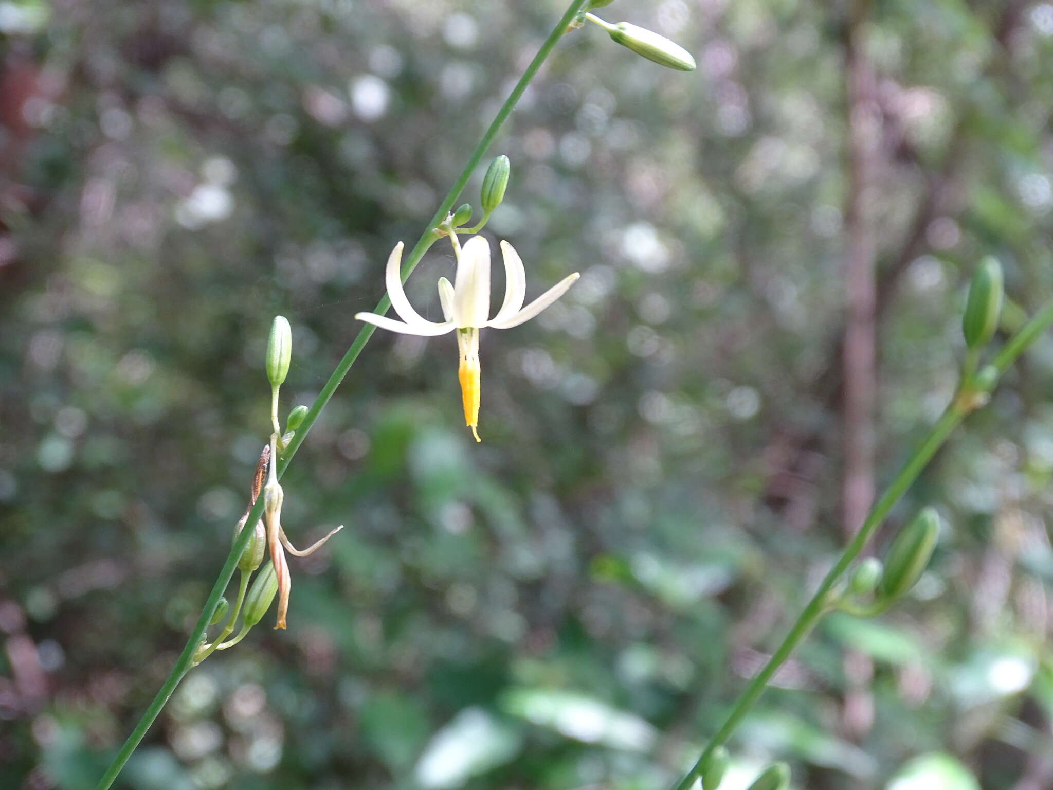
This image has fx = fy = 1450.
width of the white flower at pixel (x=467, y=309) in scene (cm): 2.1
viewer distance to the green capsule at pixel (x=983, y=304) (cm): 12.3
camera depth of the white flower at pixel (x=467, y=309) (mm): 139
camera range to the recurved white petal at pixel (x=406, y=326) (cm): 13.8
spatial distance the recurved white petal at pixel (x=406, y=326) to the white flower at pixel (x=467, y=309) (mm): 6
